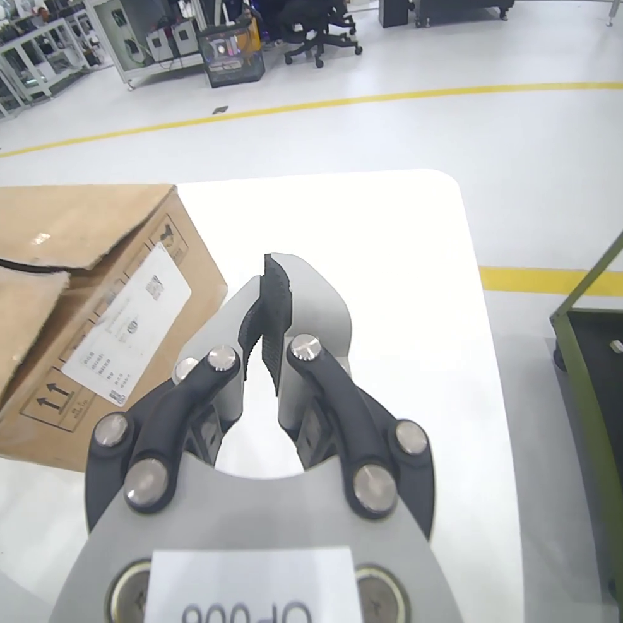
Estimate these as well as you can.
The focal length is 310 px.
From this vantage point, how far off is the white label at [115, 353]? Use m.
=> 0.247 m
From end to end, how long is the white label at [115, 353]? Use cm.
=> 12.7 cm
